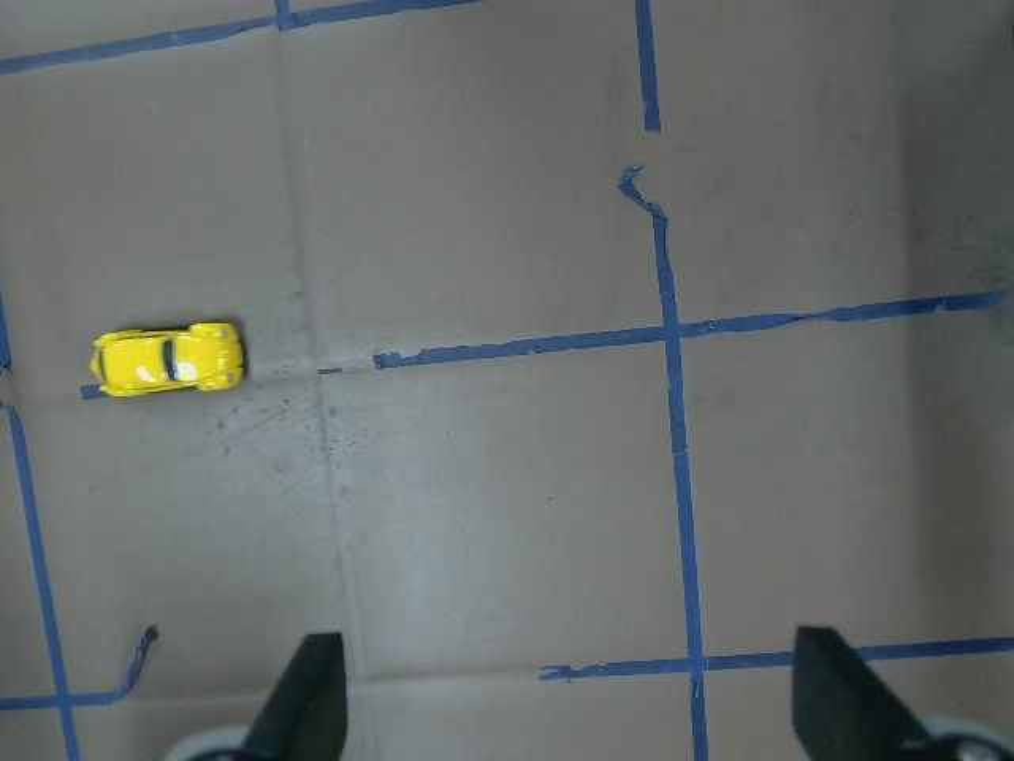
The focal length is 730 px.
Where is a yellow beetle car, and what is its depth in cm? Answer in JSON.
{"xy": [135, 363], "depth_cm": 51.4}
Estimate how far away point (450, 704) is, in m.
0.546
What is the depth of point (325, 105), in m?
0.505
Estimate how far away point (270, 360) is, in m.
0.529
